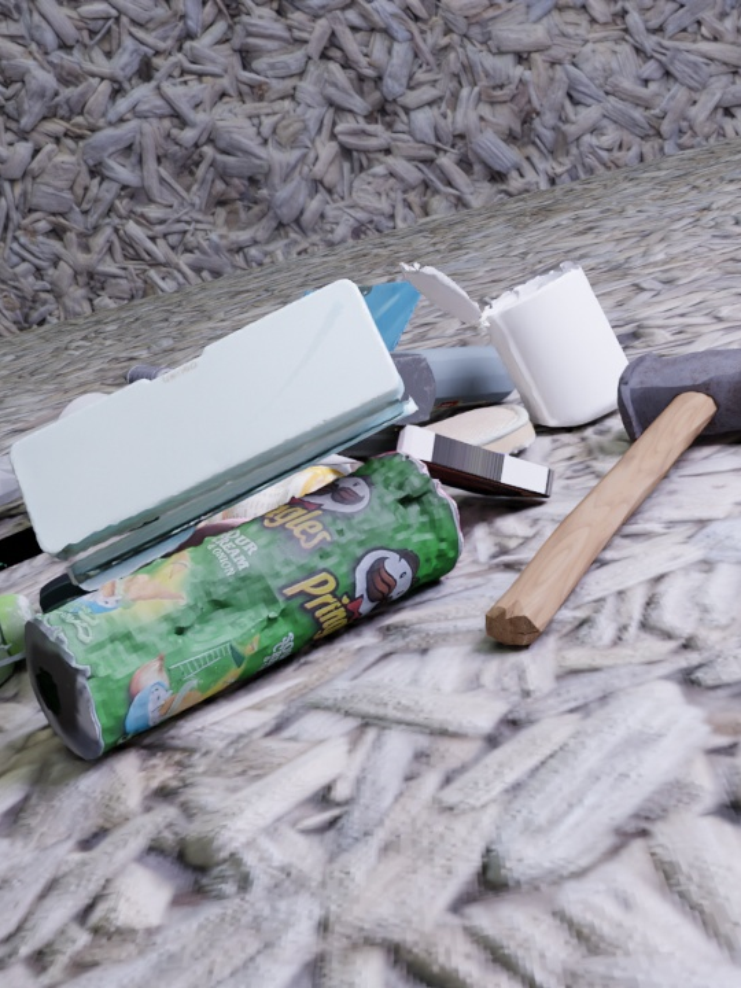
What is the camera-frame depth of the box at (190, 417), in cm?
65.1
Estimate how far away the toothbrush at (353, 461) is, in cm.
77.4
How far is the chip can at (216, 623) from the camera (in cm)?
61.7
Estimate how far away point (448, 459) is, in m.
0.72
